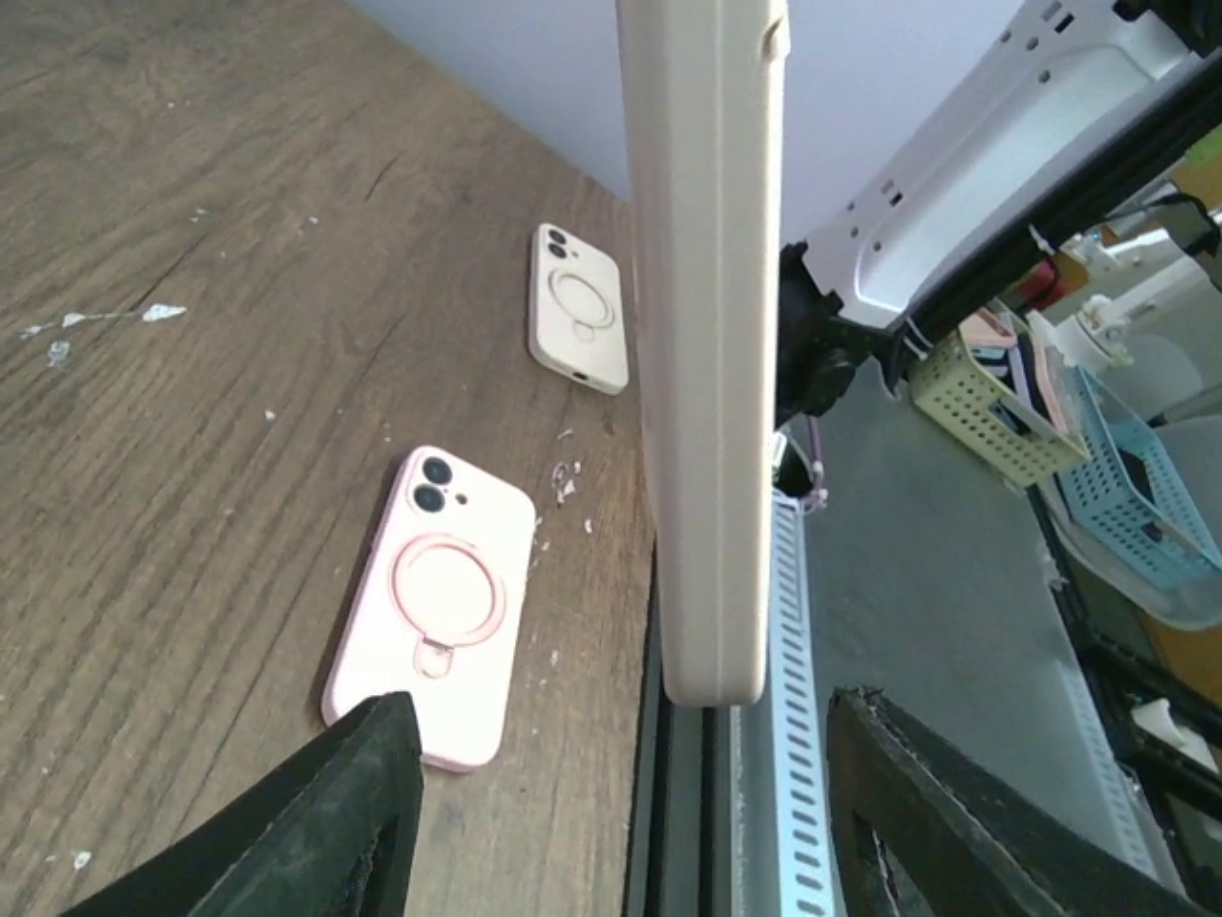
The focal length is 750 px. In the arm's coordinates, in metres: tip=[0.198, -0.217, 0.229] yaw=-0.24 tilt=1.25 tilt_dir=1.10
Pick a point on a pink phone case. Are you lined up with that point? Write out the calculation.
Pink phone case: pixel (434, 616)
Going straight down, the gripper lands: below the picture
Gap right in the picture ≈ 0.040 m
Gap up in the picture ≈ 0.138 m
Picture right, in the arm's axes = (cos(yaw), sin(yaw)) = (cos(-0.24), sin(-0.24)) = (0.971, -0.238)
Picture up, in the arm's axes = (-sin(yaw), cos(yaw)) = (0.238, 0.971)
Move = gap right × picture right + gap up × picture up = 0.040 × (0.971, -0.238) + 0.138 × (0.238, 0.971) = (0.072, 0.124) m
Target = tip + move = (0.198, -0.217) + (0.072, 0.124) = (0.270, -0.093) m
Distance to move = √(0.072² + 0.124²) = 0.143 m
Lined up (within 0.02 m)? 0.143 ≥ 0.02, so no
